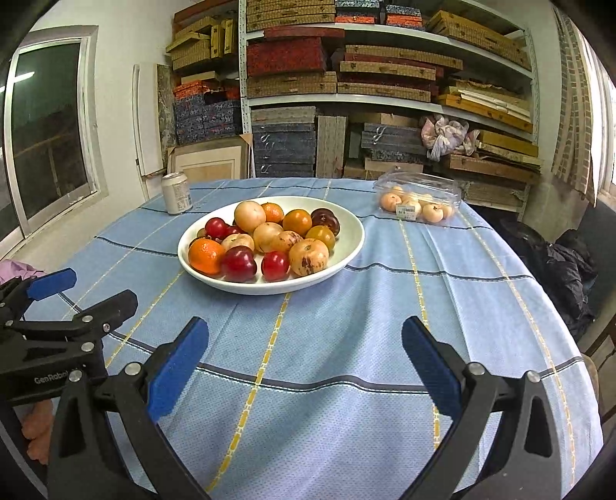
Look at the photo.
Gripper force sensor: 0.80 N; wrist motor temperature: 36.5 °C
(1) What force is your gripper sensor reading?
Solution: 0.80 N
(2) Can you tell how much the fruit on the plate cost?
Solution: No, I can't tell its price.
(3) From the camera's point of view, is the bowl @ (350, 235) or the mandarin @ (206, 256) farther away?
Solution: The bowl.
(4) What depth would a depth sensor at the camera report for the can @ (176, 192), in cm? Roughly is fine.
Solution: About 45 cm.
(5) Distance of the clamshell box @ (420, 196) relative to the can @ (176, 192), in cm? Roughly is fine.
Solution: About 51 cm.
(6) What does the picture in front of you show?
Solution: A table with a blue cloth holds a white plate of assorted fruit, a clear plastic container and a can, with robot grippers in the foreground and loaded shelves behind.
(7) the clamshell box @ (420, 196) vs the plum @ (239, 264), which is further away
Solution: The clamshell box.
